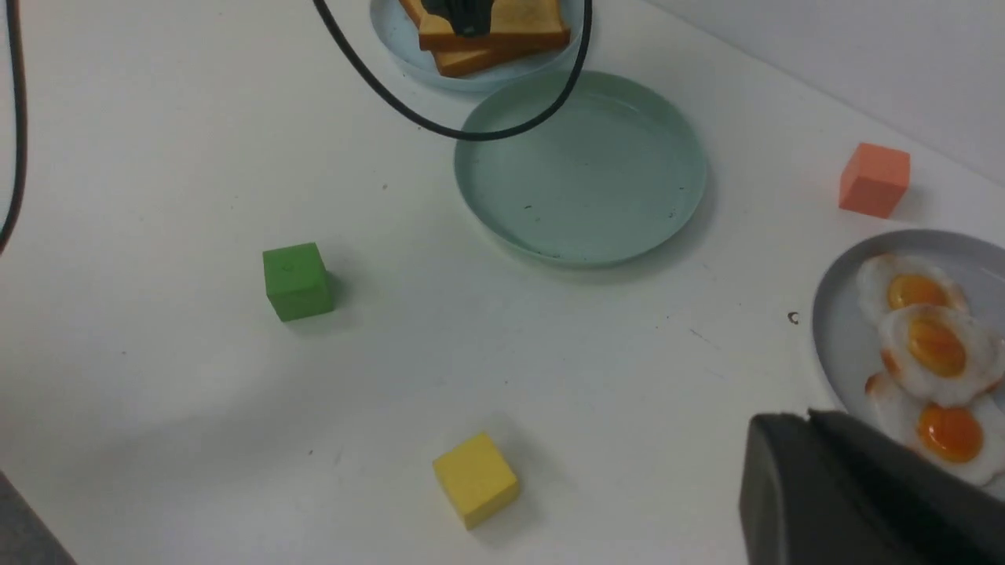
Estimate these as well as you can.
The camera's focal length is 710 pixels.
Input: is the green cube at pixel (296,280) over 1.8 centimetres wide
Output: yes
Input: Tell me the distance from the viewpoint to the eggs at pixel (930,344). Roughly is fine. Say it as you would aloud.
Output: forty-five centimetres
Input: Does a 4.8 centimetres opening suffice to grasp the yellow cube at pixel (476,478) across its width?
Output: yes
Input: How far is it from the green cube at pixel (296,280) over to the yellow cube at pixel (476,478)? Roughly is fine. Say it as you would aloud.
Output: seventeen centimetres
